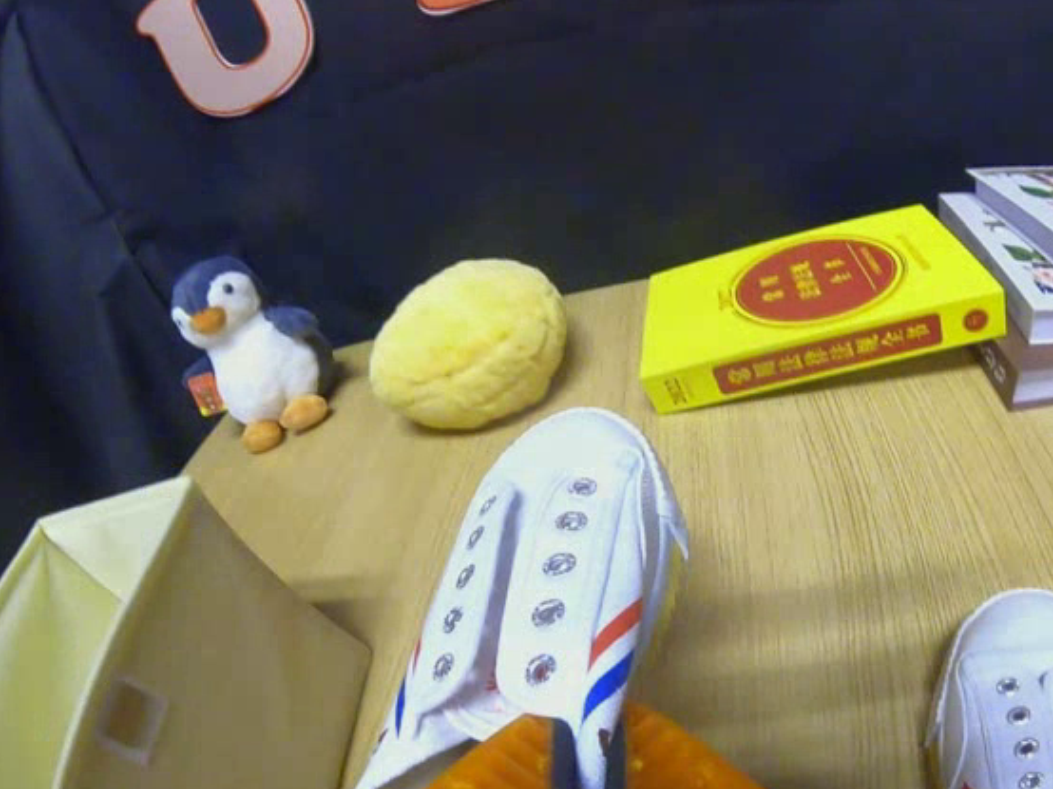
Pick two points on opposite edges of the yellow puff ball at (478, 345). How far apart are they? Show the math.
Real size ≈ 15.4 cm
Endpoints: (373, 345), (567, 345)
Size in pixels = 567 − 373 = 194 px
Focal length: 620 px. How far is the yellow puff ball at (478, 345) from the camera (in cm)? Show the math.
Distance from the camera = focal length × real size ÷ size in pixels = 620 × 15.4 ÷ 194 = 49.2 cm
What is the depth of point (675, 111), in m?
0.56
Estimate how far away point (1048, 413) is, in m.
0.33
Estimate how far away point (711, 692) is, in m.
0.28
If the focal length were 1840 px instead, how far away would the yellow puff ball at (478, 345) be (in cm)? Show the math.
Distance from the camera = focal length × real size ÷ size in pixels = 1840 × 15.4 ÷ 194 = 146.1 cm
